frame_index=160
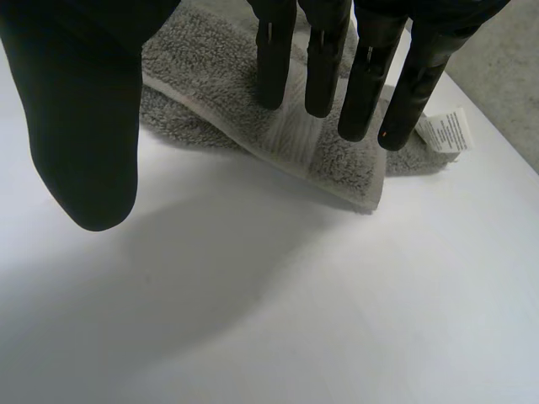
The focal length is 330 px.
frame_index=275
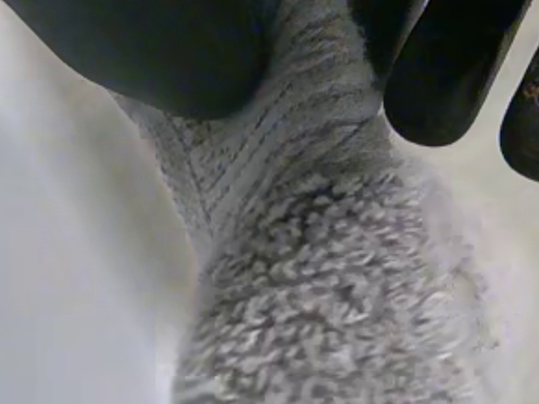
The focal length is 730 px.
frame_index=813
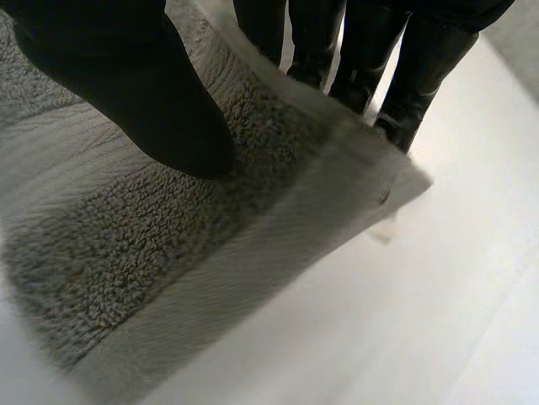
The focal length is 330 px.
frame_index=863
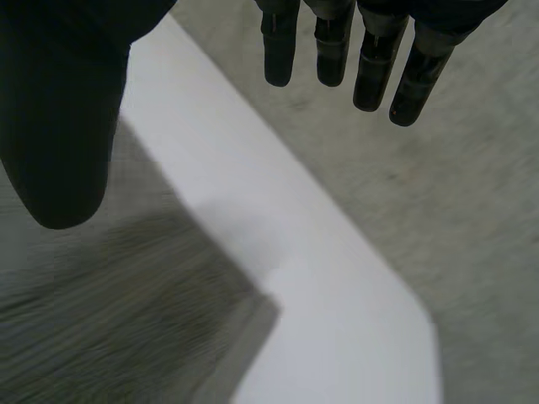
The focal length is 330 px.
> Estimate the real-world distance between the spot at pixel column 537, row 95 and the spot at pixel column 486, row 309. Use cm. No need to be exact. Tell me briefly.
Approximately 34 cm.
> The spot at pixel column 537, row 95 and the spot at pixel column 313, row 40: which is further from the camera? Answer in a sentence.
The spot at pixel column 313, row 40 is further.
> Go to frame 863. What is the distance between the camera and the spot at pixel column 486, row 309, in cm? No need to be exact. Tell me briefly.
Somewhere near 55 cm.
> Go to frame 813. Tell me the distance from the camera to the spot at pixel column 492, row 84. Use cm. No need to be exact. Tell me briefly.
Estimated at 47 cm.
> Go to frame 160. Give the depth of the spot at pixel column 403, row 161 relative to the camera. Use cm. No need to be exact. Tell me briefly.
42 cm, roughly.
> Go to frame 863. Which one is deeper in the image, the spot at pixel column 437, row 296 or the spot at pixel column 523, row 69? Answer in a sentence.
The farther one is the spot at pixel column 437, row 296.
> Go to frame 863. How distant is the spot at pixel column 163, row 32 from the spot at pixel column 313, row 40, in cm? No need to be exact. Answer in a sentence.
It's about 26 cm.
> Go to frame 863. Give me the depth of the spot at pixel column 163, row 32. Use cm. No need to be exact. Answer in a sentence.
I'd estimate 58 cm.
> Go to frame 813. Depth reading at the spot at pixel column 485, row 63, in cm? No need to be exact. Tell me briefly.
49 cm, roughly.
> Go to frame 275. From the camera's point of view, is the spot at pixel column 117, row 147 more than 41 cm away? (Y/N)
Y
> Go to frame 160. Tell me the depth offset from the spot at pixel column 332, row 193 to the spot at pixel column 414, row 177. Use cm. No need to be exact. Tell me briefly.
About 6 cm.
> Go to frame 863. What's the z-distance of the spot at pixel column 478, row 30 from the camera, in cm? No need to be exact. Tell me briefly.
Looks like 47 cm.
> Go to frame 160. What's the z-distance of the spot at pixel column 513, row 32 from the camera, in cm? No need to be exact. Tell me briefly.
53 cm.
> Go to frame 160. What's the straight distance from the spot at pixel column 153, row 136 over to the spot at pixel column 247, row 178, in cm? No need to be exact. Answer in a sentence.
The distance is about 10 cm.
